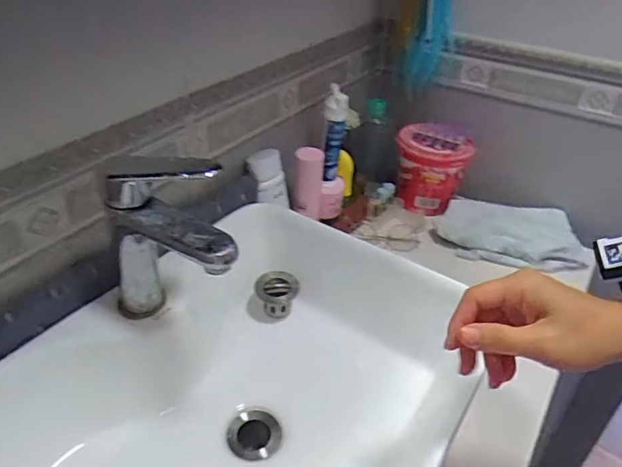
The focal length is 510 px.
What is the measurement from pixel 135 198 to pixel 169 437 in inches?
10.66

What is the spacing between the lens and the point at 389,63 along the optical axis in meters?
0.94

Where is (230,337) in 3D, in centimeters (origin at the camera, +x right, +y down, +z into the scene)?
(-10.0, 12.9, 63.6)

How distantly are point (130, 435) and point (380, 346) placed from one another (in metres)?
0.30

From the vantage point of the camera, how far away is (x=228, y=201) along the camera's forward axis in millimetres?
684

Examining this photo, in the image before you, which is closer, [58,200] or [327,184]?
[58,200]

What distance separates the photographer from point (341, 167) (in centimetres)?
86.5

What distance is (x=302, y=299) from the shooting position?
667mm

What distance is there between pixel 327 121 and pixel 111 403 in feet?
1.59

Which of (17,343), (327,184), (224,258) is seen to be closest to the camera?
(224,258)

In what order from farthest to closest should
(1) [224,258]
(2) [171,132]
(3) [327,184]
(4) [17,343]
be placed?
(3) [327,184]
(2) [171,132]
(4) [17,343]
(1) [224,258]

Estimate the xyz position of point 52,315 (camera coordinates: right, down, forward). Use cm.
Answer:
(-25.6, 8.2, 51.0)

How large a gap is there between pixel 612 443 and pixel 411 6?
3.727 ft

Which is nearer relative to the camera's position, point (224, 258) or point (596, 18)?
point (224, 258)

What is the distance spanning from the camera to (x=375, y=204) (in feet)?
2.94

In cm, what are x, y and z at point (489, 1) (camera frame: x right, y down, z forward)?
(28.2, -36.7, 80.8)

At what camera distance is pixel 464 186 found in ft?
3.17

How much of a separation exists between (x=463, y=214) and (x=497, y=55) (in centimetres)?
26.9

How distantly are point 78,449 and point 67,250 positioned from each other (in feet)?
0.64

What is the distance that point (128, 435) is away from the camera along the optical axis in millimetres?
533

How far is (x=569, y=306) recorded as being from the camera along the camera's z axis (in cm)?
34.4

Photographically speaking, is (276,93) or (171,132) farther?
(276,93)

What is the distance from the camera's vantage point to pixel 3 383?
473 mm
